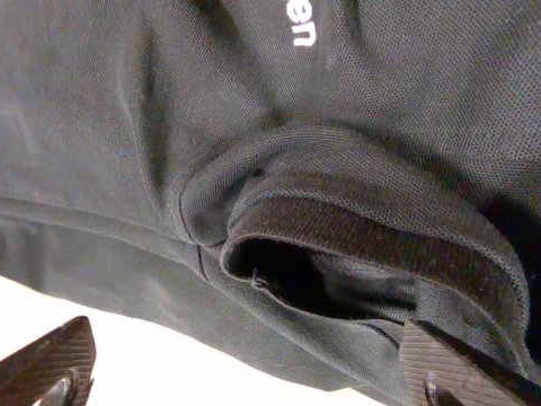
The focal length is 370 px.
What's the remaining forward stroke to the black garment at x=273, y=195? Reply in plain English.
The gripper's remaining advance to be level with the black garment at x=273, y=195 is 4.5 cm.
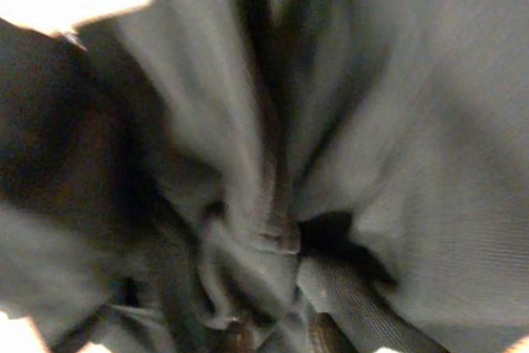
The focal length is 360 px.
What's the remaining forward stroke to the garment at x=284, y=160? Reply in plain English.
The gripper's remaining advance to be level with the garment at x=284, y=160 is 4.7 cm.
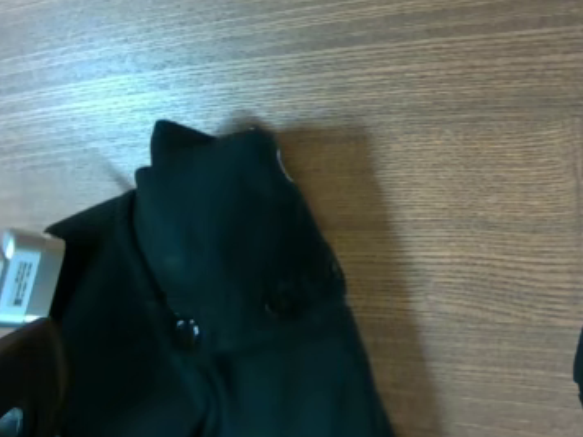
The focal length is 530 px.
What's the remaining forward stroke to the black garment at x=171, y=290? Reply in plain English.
The gripper's remaining advance to be level with the black garment at x=171, y=290 is 15.1 cm.
